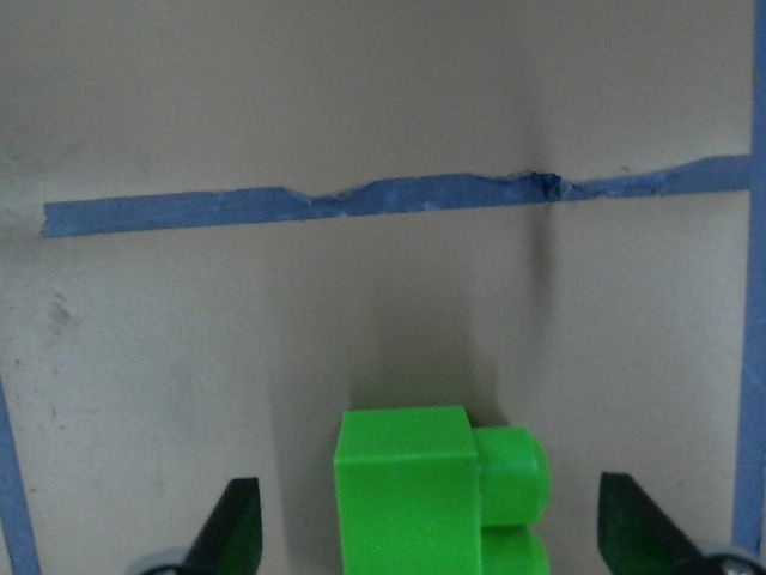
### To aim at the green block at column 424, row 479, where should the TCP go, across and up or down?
Left: 0.2 centimeters, then up: 0.9 centimeters.

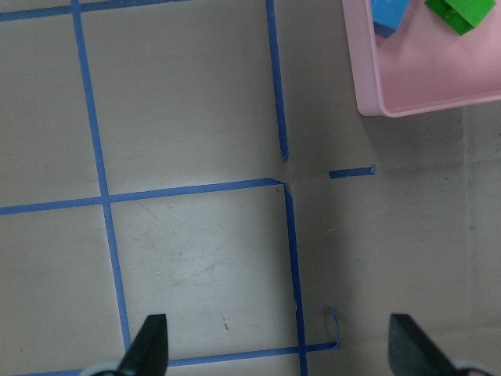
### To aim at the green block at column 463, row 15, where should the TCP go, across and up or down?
Right: 23.0 centimeters, then up: 22.9 centimeters.

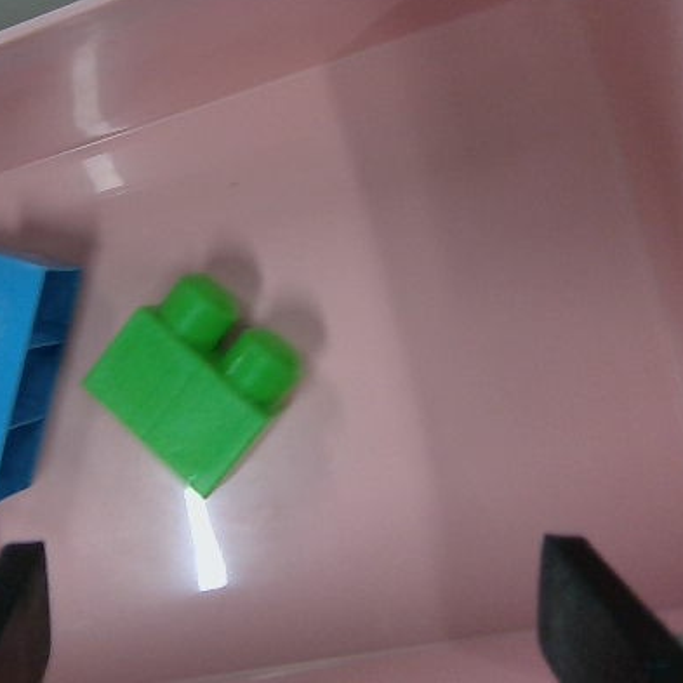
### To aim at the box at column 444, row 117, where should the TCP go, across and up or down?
Right: 6.7 centimeters, then up: 9.7 centimeters.

